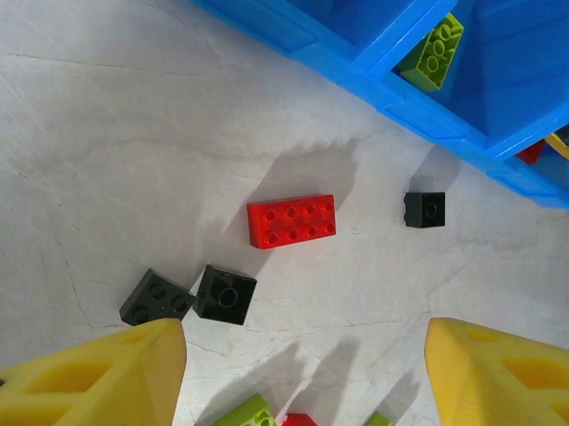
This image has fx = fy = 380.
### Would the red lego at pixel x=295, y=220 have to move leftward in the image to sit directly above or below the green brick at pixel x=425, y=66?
no

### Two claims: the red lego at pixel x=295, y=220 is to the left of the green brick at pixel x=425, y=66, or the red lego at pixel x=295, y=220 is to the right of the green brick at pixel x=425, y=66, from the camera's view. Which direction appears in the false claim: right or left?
right

